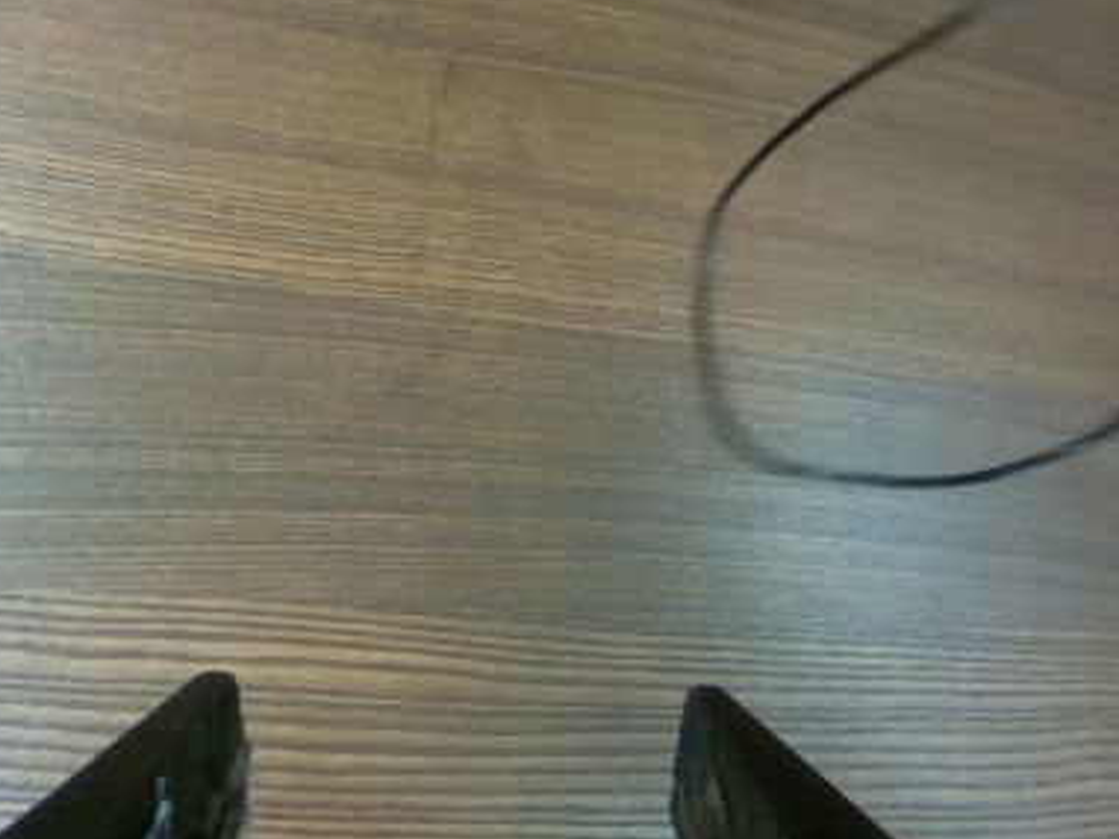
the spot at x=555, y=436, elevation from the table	0.0 cm.
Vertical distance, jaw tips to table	27.5 cm.
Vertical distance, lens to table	36.8 cm.
